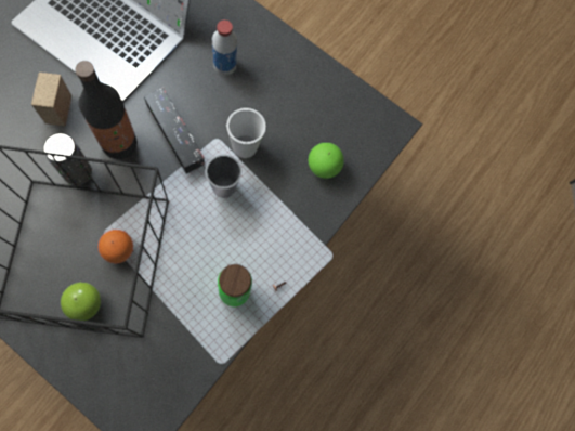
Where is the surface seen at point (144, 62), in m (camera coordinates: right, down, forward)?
(-0.315, -0.337, 1.214)

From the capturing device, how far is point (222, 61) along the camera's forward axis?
3.883 feet

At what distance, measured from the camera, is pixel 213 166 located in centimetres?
110.7

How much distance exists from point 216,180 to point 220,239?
0.13 metres

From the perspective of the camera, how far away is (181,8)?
1173 mm

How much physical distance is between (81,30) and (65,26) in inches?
1.48

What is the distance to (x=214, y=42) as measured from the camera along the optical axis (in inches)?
44.86

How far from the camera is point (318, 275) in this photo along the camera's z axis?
1.85m

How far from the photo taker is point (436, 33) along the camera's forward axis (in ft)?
7.08

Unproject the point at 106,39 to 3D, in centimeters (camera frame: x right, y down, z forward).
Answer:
(-40.1, -39.0, 121.9)

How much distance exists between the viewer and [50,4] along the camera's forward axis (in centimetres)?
122.8

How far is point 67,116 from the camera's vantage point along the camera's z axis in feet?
3.85

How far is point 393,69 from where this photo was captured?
6.868ft

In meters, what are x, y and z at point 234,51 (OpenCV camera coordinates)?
(-0.112, -0.344, 1.166)
